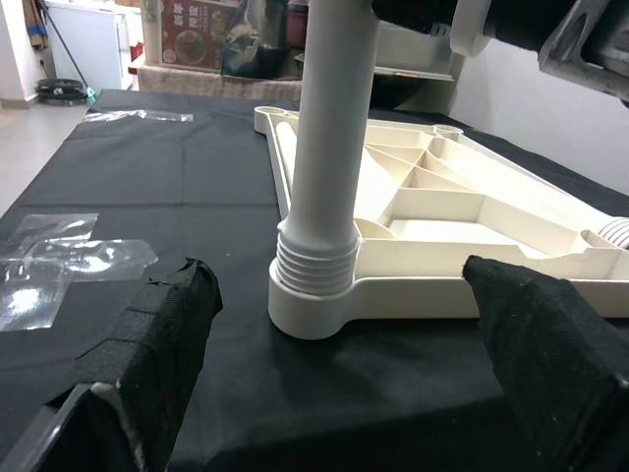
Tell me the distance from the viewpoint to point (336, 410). Roughly 222 millimeters.
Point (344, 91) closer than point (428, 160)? Yes.
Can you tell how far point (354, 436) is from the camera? Roughly 215 millimeters.
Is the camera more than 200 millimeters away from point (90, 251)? Yes.
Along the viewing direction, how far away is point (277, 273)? Roughly 257 millimeters.
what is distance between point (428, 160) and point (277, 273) Roughly 420 millimeters.
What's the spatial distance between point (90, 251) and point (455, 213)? Roughly 373 millimeters.
